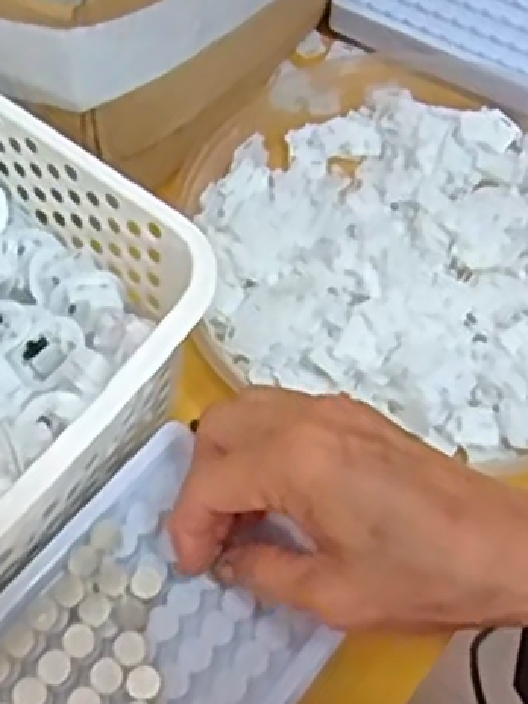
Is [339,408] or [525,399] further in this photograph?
[525,399]

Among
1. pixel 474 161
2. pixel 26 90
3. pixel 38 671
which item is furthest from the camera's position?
pixel 474 161

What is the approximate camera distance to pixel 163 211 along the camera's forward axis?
0.390m

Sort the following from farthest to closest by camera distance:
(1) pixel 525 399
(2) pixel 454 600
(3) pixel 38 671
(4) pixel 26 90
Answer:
(1) pixel 525 399 > (4) pixel 26 90 > (3) pixel 38 671 > (2) pixel 454 600

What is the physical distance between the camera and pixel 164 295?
42.5 centimetres

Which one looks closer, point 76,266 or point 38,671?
point 38,671

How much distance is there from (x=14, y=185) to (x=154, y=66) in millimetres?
82

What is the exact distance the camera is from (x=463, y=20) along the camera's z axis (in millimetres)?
577

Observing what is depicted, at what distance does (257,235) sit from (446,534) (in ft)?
0.705

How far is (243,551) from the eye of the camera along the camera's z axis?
14.47 inches

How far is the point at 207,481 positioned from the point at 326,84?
300 millimetres

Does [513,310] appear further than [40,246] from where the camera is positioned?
Yes

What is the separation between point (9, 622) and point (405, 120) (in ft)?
1.060

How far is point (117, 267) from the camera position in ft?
1.429

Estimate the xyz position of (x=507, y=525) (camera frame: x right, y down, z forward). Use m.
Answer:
(0.074, 0.052, 0.327)

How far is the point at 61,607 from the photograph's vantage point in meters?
0.371

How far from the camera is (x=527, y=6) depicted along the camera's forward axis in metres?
0.581

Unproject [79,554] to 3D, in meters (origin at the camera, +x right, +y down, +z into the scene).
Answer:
(-0.066, 0.072, 0.382)

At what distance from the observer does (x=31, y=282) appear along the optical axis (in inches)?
17.16

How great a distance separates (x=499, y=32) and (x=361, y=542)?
35.8 cm

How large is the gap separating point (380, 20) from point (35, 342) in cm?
28.7

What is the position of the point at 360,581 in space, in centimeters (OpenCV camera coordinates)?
(2.9, 6.9, 32.8)

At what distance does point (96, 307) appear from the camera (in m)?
0.423
